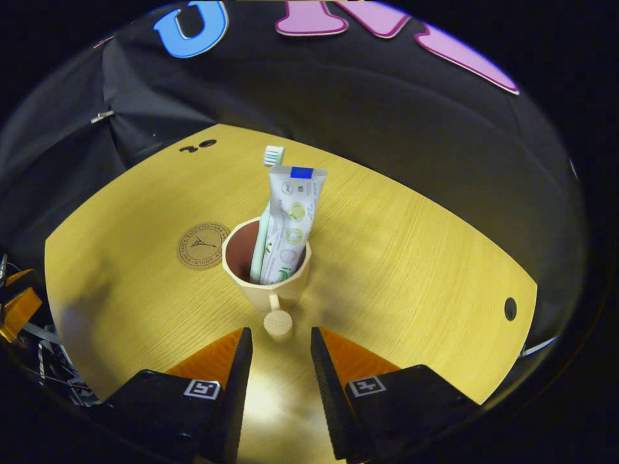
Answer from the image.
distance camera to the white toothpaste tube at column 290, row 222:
0.152 m
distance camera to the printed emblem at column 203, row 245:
0.276 m
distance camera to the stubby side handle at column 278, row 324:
0.128 m
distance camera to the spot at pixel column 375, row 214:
0.325 m
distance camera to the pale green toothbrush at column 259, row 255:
0.172 m
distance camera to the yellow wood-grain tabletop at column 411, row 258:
0.274 m
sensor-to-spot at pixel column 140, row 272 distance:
0.236 m
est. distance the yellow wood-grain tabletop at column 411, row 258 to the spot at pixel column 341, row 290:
0.120 m
